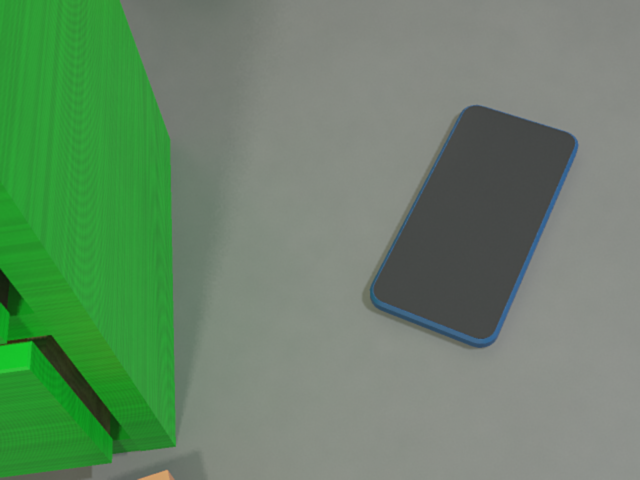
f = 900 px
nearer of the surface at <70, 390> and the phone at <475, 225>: surface at <70, 390>
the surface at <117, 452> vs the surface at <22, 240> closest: surface at <22, 240>
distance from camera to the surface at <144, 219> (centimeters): 45.6
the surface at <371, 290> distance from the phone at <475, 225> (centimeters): 7.0
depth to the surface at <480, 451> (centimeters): 44.3
